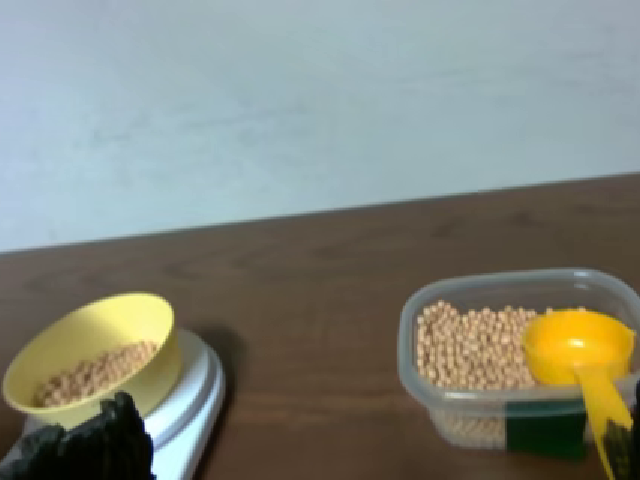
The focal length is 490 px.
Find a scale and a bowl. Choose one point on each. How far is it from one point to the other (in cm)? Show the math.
Scale: at (180, 420), depth ~ 34.8 cm
Bowl: at (128, 317), depth ~ 40.1 cm
Offset in the image plane ~ 9.5 cm
Depth offset = 40.1 - 34.8 = 5.3 cm
Total distance = sqrt(offset in the image plane**2 + depth offset**2) = sqrt(9.5**2 + 5.3**2) = 10.9 cm
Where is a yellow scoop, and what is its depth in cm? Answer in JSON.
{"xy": [580, 344], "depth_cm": 31.7}
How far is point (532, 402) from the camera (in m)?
0.272
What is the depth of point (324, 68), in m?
0.568
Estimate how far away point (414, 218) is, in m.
0.618
